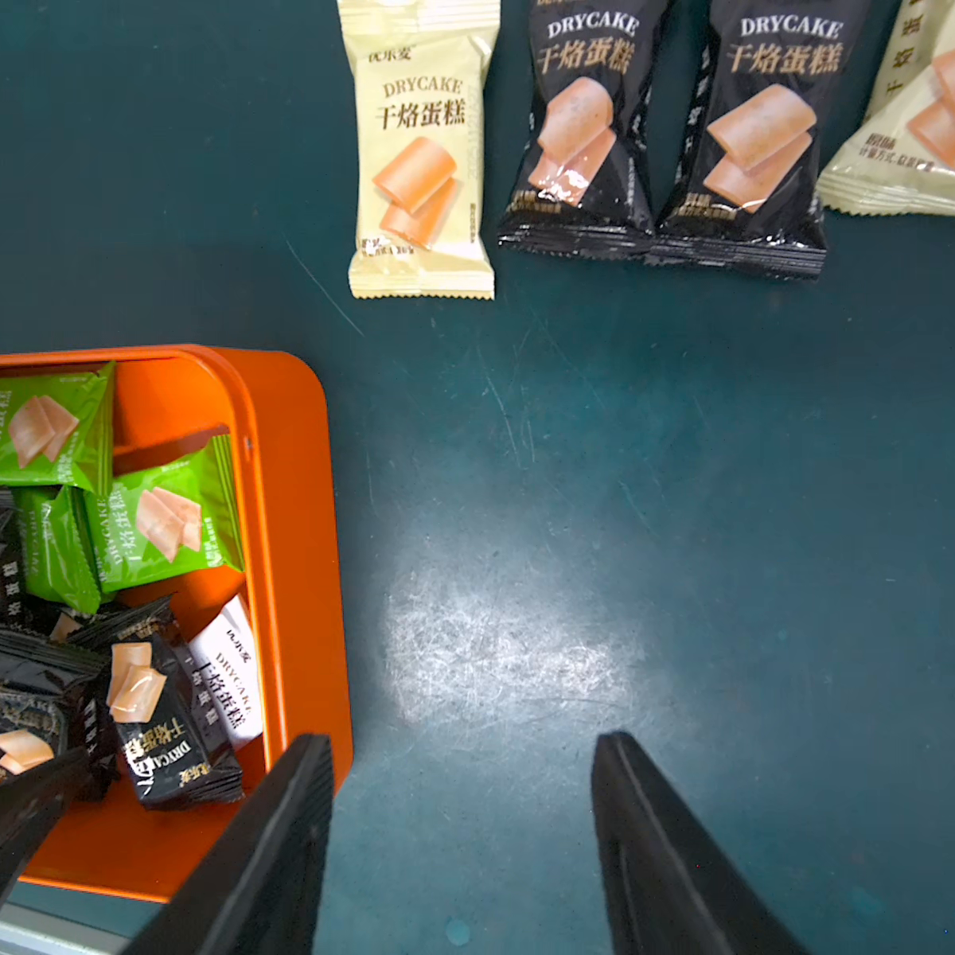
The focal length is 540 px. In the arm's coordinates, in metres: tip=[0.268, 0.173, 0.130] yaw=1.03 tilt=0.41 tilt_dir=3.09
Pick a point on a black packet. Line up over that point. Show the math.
Black packet: pixel (578, 207)
Where the gripper would land: (500, 575)
Offset right in the picture ~ 0.025 m
Offset up in the picture ~ 0.123 m
Picture right, in the arm's axes = (cos(yaw), sin(yaw)) = (cos(1.03), sin(1.03)) = (0.515, 0.857)
Picture up, in the arm's axes = (-sin(yaw), cos(yaw)) = (-0.857, 0.515)
Move = offset right * picture right + offset up * picture up = 0.025 * (0.515, 0.857) + 0.123 * (-0.857, 0.515) = (-0.093, 0.085) m
New position = tip + move = (0.268, 0.173) + (-0.093, 0.085) = (0.175, 0.258) m
Length of the move = sqrt((-0.093)**2 + 0.085**2) = 0.126 m
Lined up to begin with (within 0.02 m)? 0.126 >= 0.02, so no
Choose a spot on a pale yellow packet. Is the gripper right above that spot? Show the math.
Pale yellow packet: pixel (939, 153)
Where the gripper would land: (500, 575)
Offset right in the picture ~ 0.128 m
Offset up in the picture ~ 0.133 m
Picture right, in the arm's axes = (cos(yaw), sin(yaw)) = (cos(1.03), sin(1.03)) = (0.515, 0.857)
Picture up, in the arm's axes = (-sin(yaw), cos(yaw)) = (-0.857, 0.515)
Move = offset right * picture right + offset up * picture up = 0.128 * (0.515, 0.857) + 0.133 * (-0.857, 0.515) = (-0.048, 0.178) m
New position = tip + move = (0.268, 0.173) + (-0.048, 0.178) = (0.220, 0.351) m
Length of the move = sqrt((-0.048)**2 + 0.178**2) = 0.184 m
Lined up (within 0.02 m)? 0.184 >= 0.02, so no
